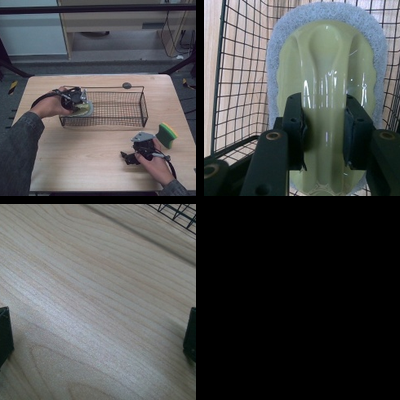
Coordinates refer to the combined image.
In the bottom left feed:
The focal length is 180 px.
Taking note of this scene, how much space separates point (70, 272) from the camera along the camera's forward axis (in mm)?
117

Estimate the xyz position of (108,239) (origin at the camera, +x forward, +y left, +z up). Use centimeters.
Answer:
(13.2, -0.8, 4.6)

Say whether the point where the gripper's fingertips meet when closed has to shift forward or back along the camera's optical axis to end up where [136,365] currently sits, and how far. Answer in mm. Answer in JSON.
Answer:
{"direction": "back", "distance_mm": 19}

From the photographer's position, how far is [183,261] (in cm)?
12.7

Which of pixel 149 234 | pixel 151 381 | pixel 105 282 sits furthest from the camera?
pixel 149 234

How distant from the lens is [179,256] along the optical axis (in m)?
0.128

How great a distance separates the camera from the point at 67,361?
92 millimetres

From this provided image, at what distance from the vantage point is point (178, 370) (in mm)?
94

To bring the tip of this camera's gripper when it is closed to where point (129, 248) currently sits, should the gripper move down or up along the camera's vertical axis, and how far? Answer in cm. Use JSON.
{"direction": "up", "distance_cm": 4.5}

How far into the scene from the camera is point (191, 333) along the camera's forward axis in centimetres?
8.2

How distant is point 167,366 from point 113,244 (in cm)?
8.6

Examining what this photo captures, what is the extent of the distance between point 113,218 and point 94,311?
0.081m

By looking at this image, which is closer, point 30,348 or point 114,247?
point 30,348

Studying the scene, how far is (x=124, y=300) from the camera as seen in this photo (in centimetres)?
11.0

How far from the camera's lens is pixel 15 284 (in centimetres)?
11.0

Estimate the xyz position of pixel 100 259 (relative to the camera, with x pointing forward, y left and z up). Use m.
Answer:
(0.123, -0.002, 0.030)

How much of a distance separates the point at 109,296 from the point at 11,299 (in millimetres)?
61

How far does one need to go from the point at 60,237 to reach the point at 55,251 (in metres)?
0.014

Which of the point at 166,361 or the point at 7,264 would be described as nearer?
the point at 166,361

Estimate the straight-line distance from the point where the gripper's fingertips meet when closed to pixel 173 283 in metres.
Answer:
0.053

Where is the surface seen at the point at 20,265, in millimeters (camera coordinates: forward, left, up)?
(117, 53, 25)

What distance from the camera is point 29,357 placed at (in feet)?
0.298

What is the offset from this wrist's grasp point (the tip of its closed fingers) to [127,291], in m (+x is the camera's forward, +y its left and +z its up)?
(0.000, -0.020, 0.013)

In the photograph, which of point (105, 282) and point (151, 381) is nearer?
point (151, 381)

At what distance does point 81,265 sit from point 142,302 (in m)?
0.046

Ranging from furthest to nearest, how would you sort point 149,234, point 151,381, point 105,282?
point 149,234 → point 105,282 → point 151,381
